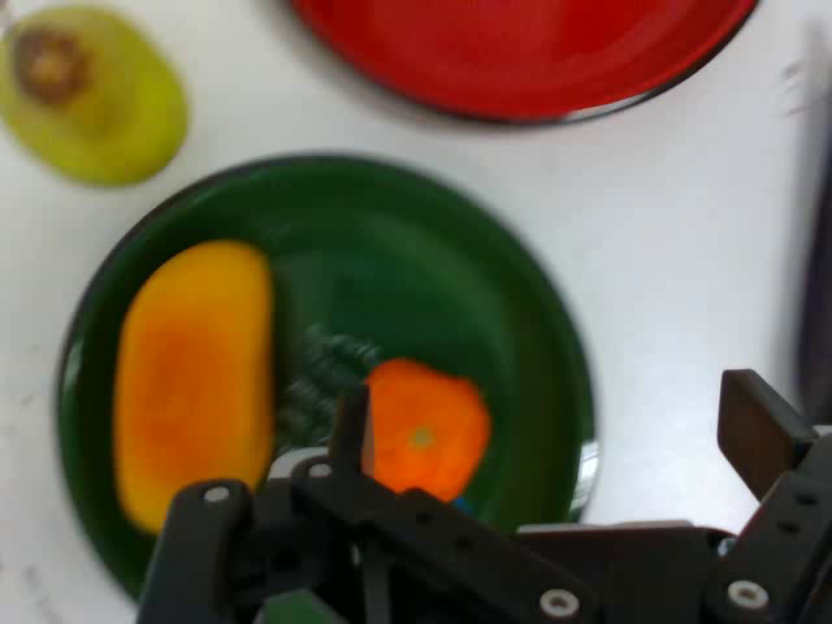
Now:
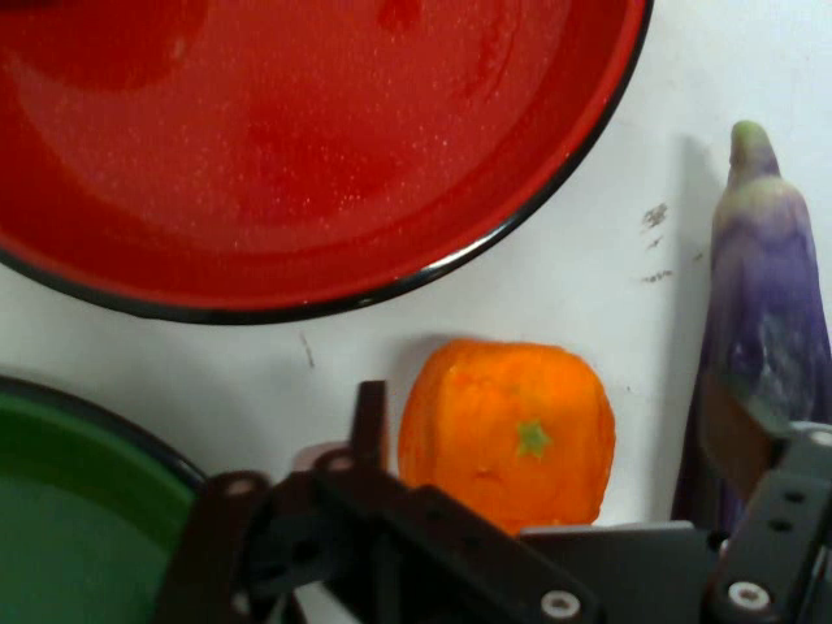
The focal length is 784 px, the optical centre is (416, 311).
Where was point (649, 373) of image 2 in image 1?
[784, 181]
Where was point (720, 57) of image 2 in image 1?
out of view
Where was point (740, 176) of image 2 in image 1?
out of view
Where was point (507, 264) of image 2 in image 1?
[685, 104]
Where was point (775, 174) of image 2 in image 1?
out of view
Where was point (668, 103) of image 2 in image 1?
out of view
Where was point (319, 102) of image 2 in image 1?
out of view
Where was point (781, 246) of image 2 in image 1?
out of view
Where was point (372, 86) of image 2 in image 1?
out of view
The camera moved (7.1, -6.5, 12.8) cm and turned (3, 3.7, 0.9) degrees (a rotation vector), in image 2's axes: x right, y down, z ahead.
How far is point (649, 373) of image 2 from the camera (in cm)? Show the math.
In image 1: (784, 181)
Lens distortion: small
With the camera's turn undone = (784, 181) rotated by (-3, -3.7, -0.9) degrees = (720, 221)
Shift in y = 221 − 373 = -152 px
Pixels from centre = 221 − 311 = -90 px
Depth = (focal length × move down − pixels from centre × move ahead) ÷ shift = (784 × (-6.5) − (-90) × 12.8) ÷ (-152) = (-5096 − (-1152)) ÷ (-152) = -3944 ÷ (-152) = 25.9 cm
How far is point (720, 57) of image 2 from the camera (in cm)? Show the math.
In image 1: out of view, so can't triangulate
Depth by eye ≈ 28.2 cm
